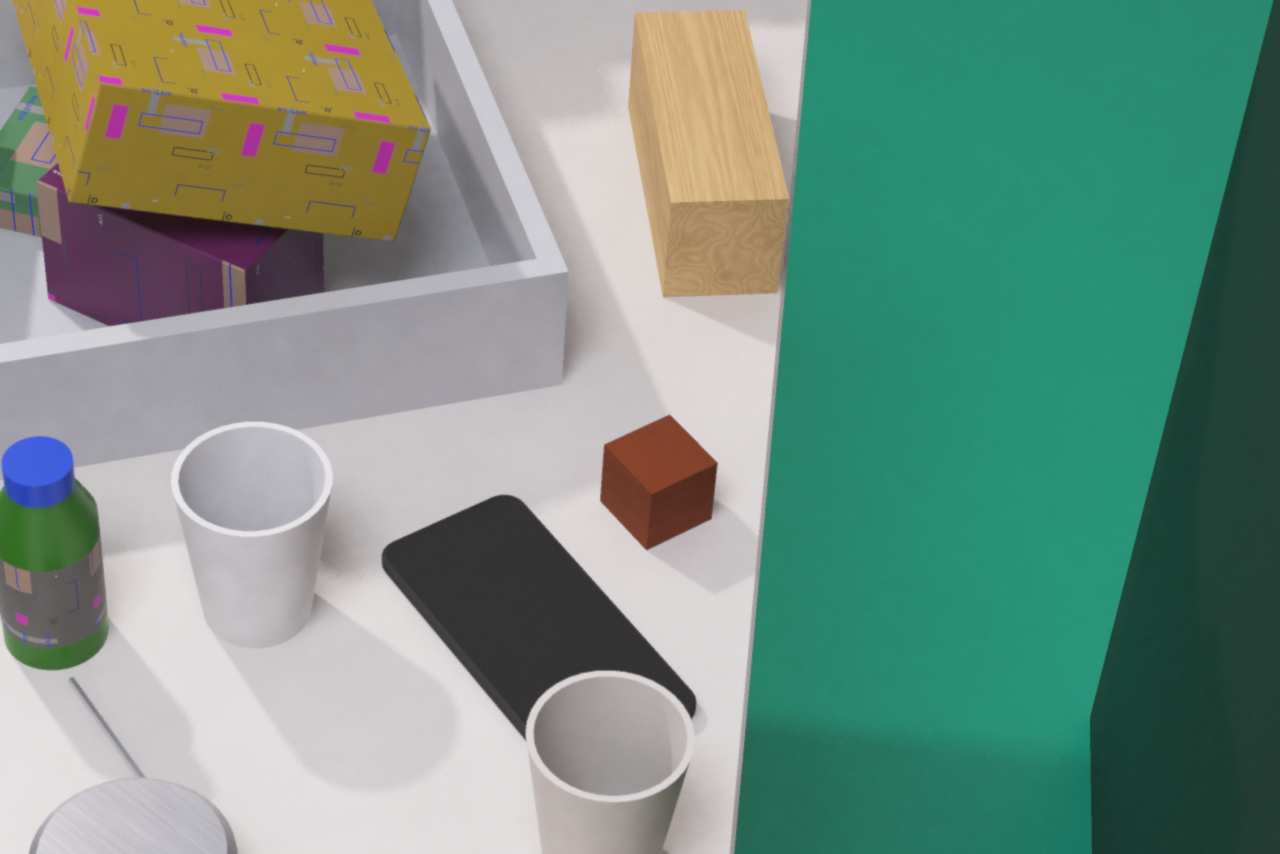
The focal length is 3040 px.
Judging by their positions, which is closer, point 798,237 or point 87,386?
point 87,386

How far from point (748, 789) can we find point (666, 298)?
738 millimetres

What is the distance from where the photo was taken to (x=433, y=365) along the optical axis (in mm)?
1463

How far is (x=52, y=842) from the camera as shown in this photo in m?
1.239

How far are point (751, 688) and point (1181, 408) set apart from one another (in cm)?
44.4

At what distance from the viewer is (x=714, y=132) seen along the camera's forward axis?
1.546 meters

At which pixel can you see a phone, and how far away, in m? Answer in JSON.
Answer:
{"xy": [518, 606], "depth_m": 1.382}

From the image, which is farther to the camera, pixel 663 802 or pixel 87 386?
pixel 87 386

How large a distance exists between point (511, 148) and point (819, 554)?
0.923 m

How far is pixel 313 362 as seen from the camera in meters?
1.438

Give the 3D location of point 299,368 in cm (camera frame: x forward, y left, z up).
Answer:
(143.8, 16.1, 2.8)

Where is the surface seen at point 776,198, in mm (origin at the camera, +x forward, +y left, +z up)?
(1512, -68, 114)

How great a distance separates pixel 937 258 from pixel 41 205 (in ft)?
4.228

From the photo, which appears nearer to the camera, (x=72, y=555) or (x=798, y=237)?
(x=72, y=555)

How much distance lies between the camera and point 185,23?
1.428m

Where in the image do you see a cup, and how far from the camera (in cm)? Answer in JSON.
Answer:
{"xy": [607, 757], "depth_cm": 128.3}

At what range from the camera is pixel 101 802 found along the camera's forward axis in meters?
1.255

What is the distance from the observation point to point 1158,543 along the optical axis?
2.028 meters

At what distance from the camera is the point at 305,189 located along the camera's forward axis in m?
1.418
